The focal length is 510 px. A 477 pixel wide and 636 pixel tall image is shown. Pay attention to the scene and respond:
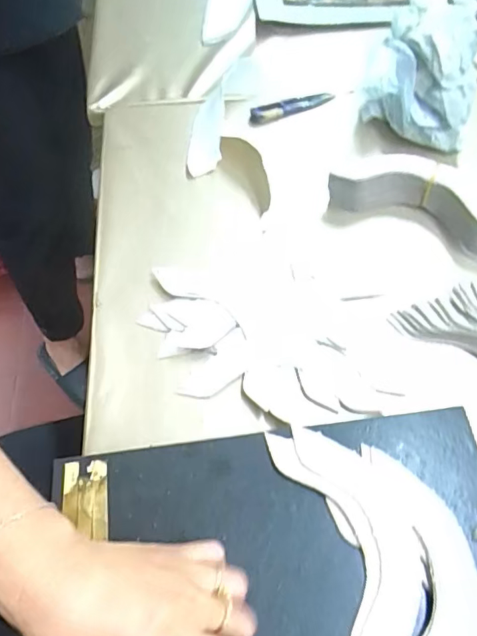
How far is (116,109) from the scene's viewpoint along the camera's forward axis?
57.6cm

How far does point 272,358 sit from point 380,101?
0.30 meters

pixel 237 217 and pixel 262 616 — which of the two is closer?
pixel 262 616

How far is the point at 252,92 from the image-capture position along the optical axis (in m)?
0.57

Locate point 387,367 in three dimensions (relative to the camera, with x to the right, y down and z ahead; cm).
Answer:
(12.4, 4.1, 42.0)

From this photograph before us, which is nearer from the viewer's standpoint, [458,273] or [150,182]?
[458,273]

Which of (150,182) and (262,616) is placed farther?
(150,182)

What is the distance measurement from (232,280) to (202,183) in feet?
0.43

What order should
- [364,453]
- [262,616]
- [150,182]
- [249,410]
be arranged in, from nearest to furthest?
[262,616] < [364,453] < [249,410] < [150,182]

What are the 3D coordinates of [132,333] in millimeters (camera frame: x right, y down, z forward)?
(-92, 14, 438)

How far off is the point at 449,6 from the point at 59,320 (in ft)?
2.77

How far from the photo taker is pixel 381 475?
34.2 centimetres

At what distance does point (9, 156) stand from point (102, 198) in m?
0.32

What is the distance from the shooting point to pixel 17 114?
699 mm

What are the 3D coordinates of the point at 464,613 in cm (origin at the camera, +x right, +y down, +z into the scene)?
(13.8, 18.0, 30.2)

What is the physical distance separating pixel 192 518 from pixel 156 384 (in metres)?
0.12

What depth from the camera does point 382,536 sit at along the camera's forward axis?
32.6 centimetres

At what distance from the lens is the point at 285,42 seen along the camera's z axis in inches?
25.89

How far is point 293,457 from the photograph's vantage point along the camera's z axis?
0.36 metres

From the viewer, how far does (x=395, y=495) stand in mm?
333

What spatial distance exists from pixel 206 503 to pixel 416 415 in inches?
6.60

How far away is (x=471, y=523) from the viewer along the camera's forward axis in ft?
1.11

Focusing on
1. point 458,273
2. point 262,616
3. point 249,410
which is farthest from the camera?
point 458,273
